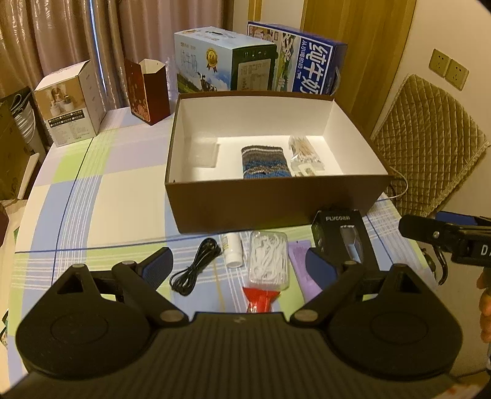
Would you be wrong to say the black FLYCO shaver box at pixel (343, 239) is in neither the centre nor the right of the picture? -> yes
Which side should I shove the white product box at pixel (71, 101) from, right or left, so it slides out of the frame across the closer side edge? -> right
Dragging the white product box at pixel (71, 101) to the right in the image: toward the centre or away from the centre? -> toward the centre
Calling sorted(objects, key=lambda o: o.y) on pixel coordinates with y pointing down, which is last, the small white bottle at pixel (233, 250) or the striped knitted pouch? -> the small white bottle
